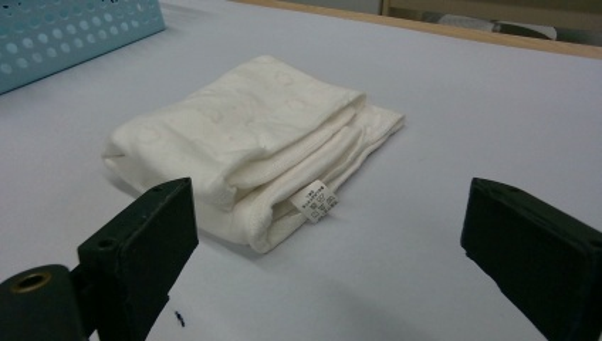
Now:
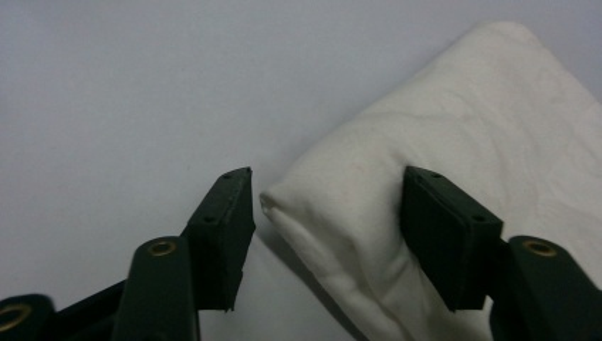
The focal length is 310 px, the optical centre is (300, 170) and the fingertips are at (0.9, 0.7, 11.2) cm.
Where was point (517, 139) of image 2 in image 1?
[245, 100]
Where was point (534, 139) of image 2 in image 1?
[263, 98]
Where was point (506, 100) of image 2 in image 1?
[243, 86]
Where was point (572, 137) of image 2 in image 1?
[293, 97]
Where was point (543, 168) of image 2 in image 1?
[265, 111]
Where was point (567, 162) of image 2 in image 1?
[285, 108]
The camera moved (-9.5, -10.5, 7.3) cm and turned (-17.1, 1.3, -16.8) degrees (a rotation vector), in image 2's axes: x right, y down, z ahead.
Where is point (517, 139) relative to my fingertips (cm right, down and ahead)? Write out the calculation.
Match in image 1: (245, 100)
Lens distortion: small
With the camera's turn undone = (245, 100) rotated by (17.1, -1.3, 16.8) degrees = (270, -24)
Disparity in x = 270 - 517 = -247 px
Pixels from centre = 270 - 300 = -30 px
Depth = (focal length × move right - pixels from centre × move ahead) / disparity = (310 × (-9.5) - (-30) × 7.3) / (-247) = (-2945 - (-219)) / (-247) = -2726 / (-247) = 11.0 cm
Right of the camera = (x - centre x) × depth / focal length = (517 - 300) × 11.0 / 310 = 7.7 cm
Down from the camera = (y - centre y) × depth / focal length = (139 - 170) × 11.0 / 310 = -1.1 cm
Offset = (right, down, depth) - fingertips = (7.7, -1.1, 11.0) - (0.9, 0.7, 11.2) = (6.8, -1.8, -0.2) cm
Between the fingers? no
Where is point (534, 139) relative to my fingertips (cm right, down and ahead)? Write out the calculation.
Match in image 1: (263, 98)
Lens distortion: small
With the camera's turn undone = (263, 98) rotated by (17.1, -1.3, 16.8) degrees = (291, -20)
Disparity in x = 291 - 534 = -243 px
Pixels from centre = 291 - 300 = -9 px
Depth = (focal length × move right - pixels from centre × move ahead) / disparity = (310 × (-9.5) - (-9) × 7.3) / (-243) = (-2945 - (-65.7)) / (-243) = -2879.3 / (-243) = 11.8 cm
Right of the camera = (x - centre x) × depth / focal length = (534 - 300) × 11.8 / 310 = 8.9 cm
Down from the camera = (y - centre y) × depth / focal length = (139 - 170) × 11.8 / 310 = -1.2 cm
Offset = (right, down, depth) - fingertips = (8.9, -1.2, 11.8) - (0.9, 0.7, 11.2) = (8.0, -1.9, 0.6) cm
Between the fingers? no
